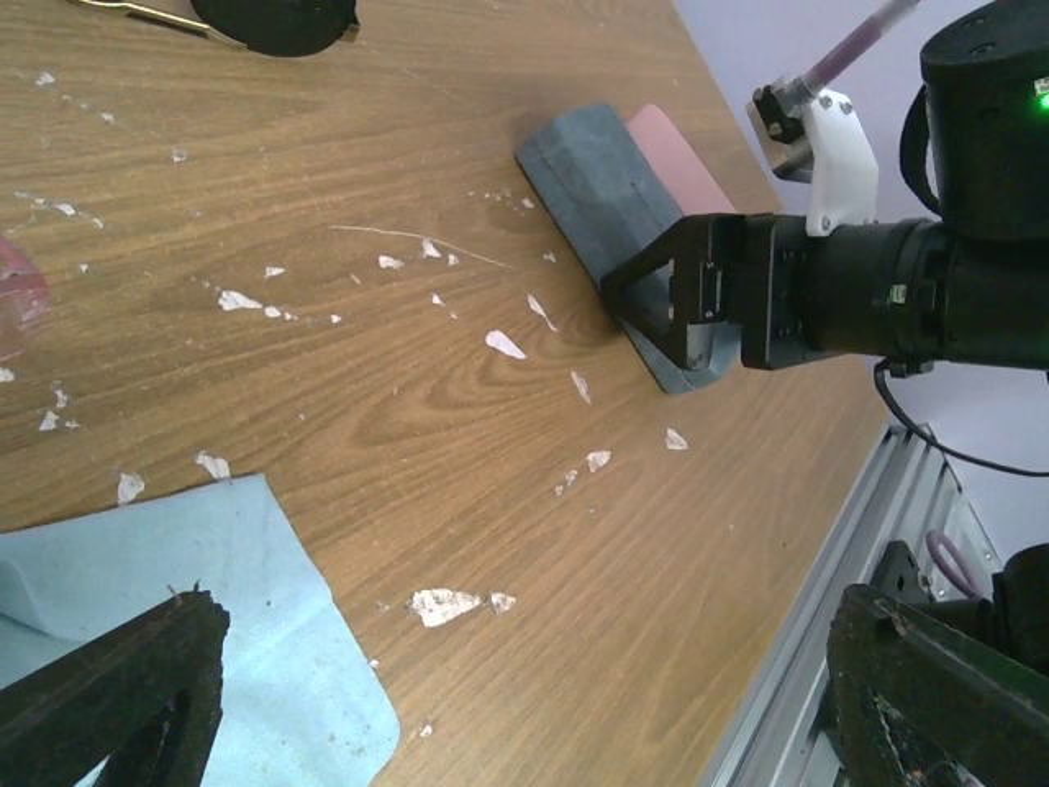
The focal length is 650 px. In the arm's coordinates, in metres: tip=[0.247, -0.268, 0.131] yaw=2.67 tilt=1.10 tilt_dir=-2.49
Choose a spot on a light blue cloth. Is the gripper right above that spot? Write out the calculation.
Light blue cloth: at (307, 712)
Going straight down, the gripper lands at: (247, 681)
Offset right in the image ≈ 0.018 m
Offset up in the image ≈ -0.007 m
Image right, in the arm's axes = (cos(yaw), sin(yaw)) = (cos(2.67), sin(2.67)) = (-0.891, 0.454)
Image up, in the arm's axes = (-sin(yaw), cos(yaw)) = (-0.454, -0.891)
Move = offset right × image right + offset up × image up = 0.018 × (-0.891, 0.454) + (-0.007) × (-0.454, -0.891) = (-0.013, 0.014) m
Goal = tip + move = (0.247, -0.268) + (-0.013, 0.014) = (0.234, -0.254) m
Distance to move = √((-0.013)² + 0.014²) = 0.019 m
Lined up (within 0.02 m)? 0.019 < 0.02, so yes
